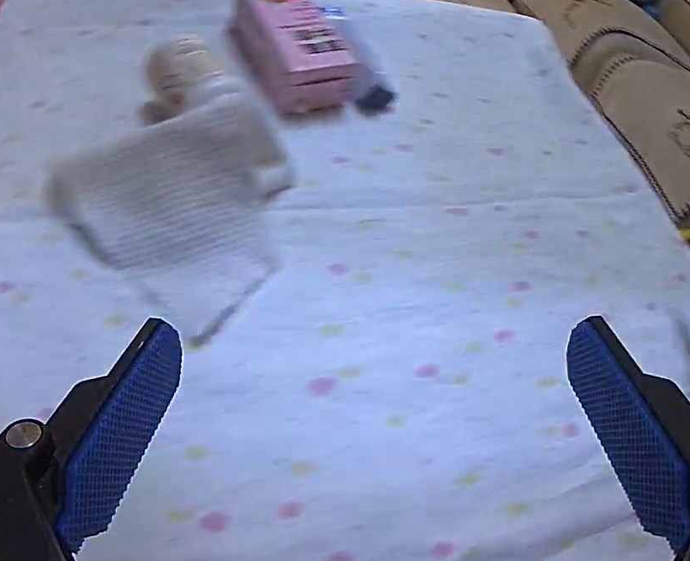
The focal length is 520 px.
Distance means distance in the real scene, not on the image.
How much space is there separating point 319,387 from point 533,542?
0.387ft

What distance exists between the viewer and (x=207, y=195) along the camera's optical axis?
24.4 centimetres

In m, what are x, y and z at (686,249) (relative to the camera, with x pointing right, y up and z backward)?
(0.261, 0.013, -0.336)

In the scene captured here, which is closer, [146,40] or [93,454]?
[93,454]

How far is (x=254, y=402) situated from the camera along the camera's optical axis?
0.213 metres

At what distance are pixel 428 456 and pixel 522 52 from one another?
39.4 cm

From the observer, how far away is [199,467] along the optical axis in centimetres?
19.1

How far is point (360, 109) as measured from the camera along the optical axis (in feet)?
1.140

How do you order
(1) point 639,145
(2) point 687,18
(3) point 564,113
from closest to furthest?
1. (3) point 564,113
2. (1) point 639,145
3. (2) point 687,18

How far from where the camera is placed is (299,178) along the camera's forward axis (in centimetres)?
29.4

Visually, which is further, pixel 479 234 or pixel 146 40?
pixel 146 40

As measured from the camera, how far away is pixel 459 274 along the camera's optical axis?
0.278 meters

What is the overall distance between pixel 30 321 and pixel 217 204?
108mm

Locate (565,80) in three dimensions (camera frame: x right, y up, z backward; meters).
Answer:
(0.205, 0.179, -0.423)

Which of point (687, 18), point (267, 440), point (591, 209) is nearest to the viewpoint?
point (267, 440)

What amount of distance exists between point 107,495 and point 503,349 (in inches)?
8.38

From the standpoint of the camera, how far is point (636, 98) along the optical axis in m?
1.206

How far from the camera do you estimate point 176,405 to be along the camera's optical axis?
20.3 cm

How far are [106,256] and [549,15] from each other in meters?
1.894

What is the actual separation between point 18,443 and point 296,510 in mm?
138

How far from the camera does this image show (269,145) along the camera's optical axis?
0.268 m

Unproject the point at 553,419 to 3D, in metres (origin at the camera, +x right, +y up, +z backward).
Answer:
(0.100, -0.071, -0.234)

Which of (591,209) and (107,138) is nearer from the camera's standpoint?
(107,138)
